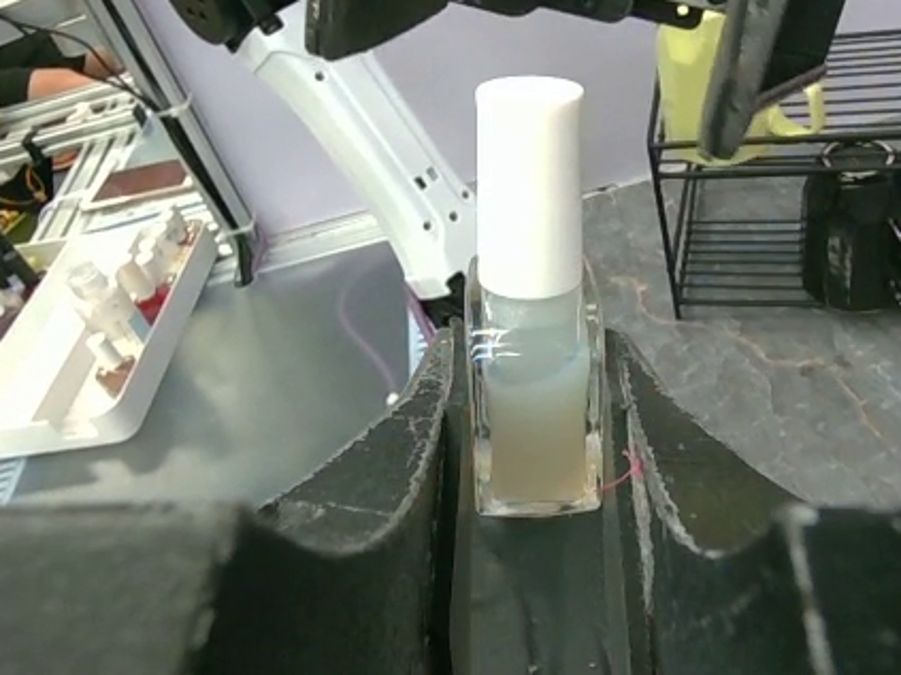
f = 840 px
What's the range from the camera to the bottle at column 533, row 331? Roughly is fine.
0.13 m
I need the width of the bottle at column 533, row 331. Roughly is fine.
0.02 m
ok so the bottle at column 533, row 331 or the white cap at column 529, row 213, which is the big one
the bottle
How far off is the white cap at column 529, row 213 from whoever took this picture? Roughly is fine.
0.12 m
